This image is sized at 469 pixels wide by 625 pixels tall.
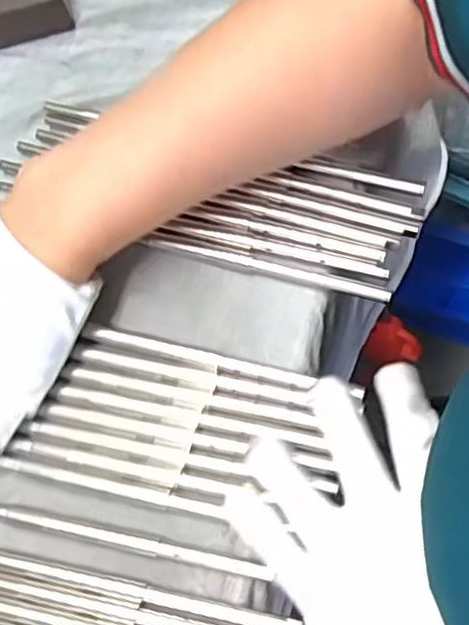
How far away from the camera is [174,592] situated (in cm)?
30.0

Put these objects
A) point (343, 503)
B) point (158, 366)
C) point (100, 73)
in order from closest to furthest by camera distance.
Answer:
point (343, 503) → point (158, 366) → point (100, 73)

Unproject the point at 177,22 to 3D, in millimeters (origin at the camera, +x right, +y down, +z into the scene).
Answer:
(-30, -160, 416)

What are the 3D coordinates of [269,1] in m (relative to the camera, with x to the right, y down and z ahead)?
(0.016, -0.127, 0.304)

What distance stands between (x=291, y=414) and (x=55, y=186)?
0.14 meters

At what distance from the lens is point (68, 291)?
323 mm

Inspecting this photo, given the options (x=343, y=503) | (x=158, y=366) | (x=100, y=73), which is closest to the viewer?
(x=343, y=503)

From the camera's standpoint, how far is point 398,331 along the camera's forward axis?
52.2 centimetres

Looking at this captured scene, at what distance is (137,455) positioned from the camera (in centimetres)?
32.4

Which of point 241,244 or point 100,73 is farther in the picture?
point 100,73

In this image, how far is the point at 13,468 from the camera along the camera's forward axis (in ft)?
1.08

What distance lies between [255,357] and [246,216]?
0.247 ft

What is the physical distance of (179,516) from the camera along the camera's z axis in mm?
315

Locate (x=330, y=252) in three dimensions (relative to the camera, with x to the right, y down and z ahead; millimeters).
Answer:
(50, -29, 354)

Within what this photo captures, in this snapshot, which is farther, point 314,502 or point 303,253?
point 303,253

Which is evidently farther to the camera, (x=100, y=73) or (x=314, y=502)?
(x=100, y=73)

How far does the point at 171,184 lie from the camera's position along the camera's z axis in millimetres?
311

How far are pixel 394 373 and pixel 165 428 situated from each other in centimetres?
11.3

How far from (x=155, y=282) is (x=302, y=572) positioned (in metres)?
0.17

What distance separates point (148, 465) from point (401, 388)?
0.408 feet

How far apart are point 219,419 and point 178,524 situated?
0.05m

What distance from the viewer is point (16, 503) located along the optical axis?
32.6 centimetres

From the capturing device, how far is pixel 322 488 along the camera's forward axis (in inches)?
12.05
